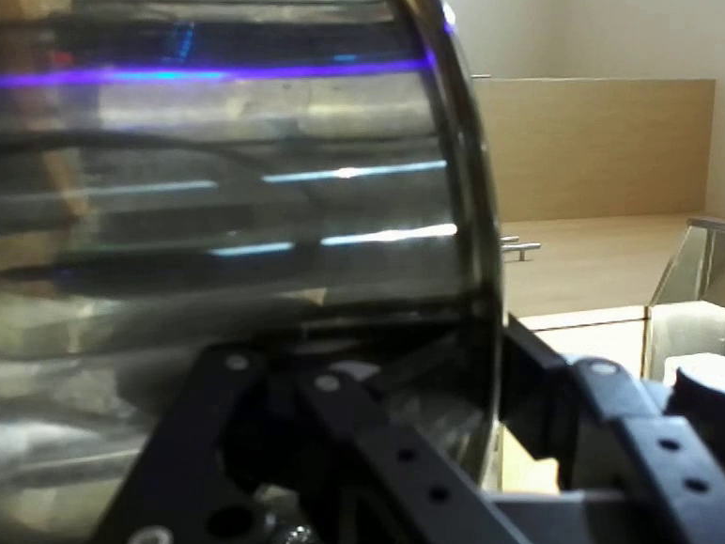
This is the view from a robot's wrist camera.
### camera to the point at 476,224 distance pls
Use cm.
14.2 cm

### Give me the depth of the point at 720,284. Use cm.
98.5 cm

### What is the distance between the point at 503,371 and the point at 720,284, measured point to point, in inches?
37.8 in

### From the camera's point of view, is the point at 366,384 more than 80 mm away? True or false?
true

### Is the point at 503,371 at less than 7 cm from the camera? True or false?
false

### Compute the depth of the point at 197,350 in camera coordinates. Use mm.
131 mm

